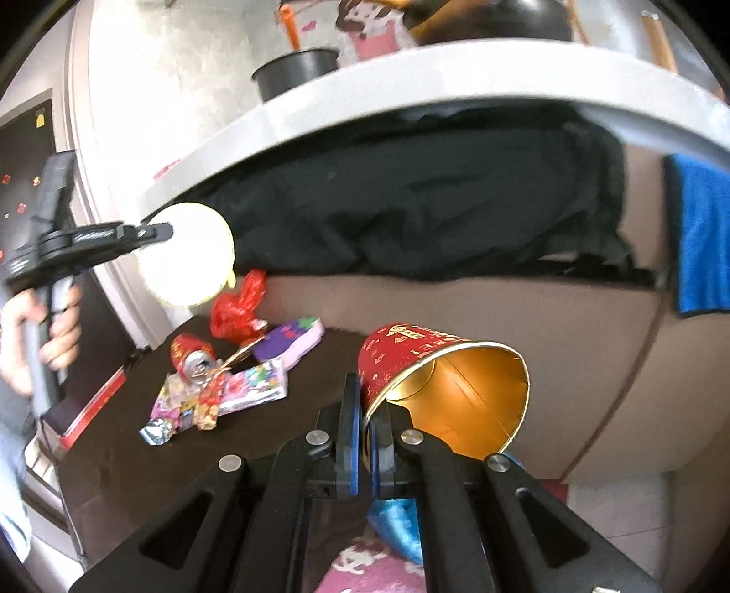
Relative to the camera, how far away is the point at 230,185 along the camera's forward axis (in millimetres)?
333

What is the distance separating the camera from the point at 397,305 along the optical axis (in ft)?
1.146

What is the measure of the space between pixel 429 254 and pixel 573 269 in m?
0.153

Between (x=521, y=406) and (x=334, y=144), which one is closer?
(x=521, y=406)

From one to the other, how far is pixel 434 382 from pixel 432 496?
0.111 metres

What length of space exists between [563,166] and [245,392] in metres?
0.409

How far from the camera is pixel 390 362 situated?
10.7 cm

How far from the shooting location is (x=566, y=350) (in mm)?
272

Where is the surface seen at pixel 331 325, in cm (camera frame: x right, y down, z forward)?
(-4.9, 2.4, 42.7)

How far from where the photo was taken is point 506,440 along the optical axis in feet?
0.370

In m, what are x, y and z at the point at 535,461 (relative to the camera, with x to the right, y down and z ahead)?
(0.343, 0.302, 0.423)

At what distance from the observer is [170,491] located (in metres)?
0.221

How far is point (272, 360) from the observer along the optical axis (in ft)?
1.137

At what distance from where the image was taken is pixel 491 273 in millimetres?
266

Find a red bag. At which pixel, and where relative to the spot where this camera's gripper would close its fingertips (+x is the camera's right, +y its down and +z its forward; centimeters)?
(237, 310), offset (-20.1, -3.5, 28.6)

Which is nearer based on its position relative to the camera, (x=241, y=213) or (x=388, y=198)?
(x=388, y=198)

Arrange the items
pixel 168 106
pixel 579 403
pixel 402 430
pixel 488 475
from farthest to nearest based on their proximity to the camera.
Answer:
1. pixel 168 106
2. pixel 579 403
3. pixel 402 430
4. pixel 488 475

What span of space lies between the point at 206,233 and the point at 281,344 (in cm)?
19.8
